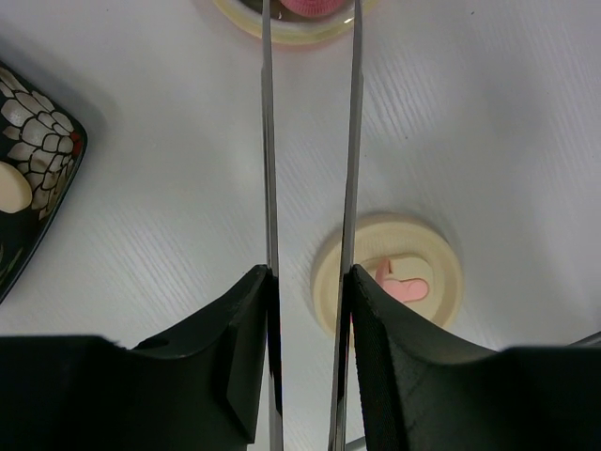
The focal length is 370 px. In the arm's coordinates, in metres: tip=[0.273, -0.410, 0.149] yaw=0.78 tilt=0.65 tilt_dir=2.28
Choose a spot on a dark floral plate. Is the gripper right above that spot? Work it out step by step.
Dark floral plate: at (42, 140)
Going straight down, the gripper lands at: (300, 212)
Offset right in the picture ≈ -0.172 m
Offset up in the picture ≈ 0.055 m
Picture right, in the arm's axes = (cos(yaw), sin(yaw)) = (cos(0.78), sin(0.78)) = (0.711, 0.703)
Picture up, in the arm's axes = (-sin(yaw), cos(yaw)) = (-0.703, 0.711)
Move = offset right × picture right + offset up × picture up = -0.172 × (0.711, 0.703) + 0.055 × (-0.703, 0.711) = (-0.161, -0.082) m
Goal = tip + move = (0.273, -0.410) + (-0.161, -0.082) = (0.112, -0.492) m
Distance to move = √((-0.161)² + (-0.082)²) = 0.181 m
Lined up (within 0.02 m)? 0.181 ≥ 0.02, so no
